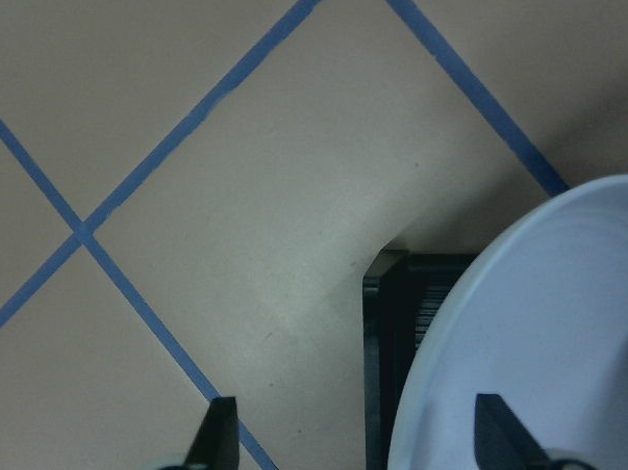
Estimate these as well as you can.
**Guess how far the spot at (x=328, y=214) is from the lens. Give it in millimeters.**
Somewhere near 276 mm.

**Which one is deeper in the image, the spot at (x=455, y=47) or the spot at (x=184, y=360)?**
I think the spot at (x=184, y=360).

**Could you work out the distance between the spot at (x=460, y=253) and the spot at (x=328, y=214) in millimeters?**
It comes to 76 mm.

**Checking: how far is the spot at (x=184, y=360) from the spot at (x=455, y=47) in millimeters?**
About 245 mm.

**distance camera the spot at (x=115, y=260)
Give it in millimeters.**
Approximately 314 mm.

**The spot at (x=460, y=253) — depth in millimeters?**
Roughly 261 mm.

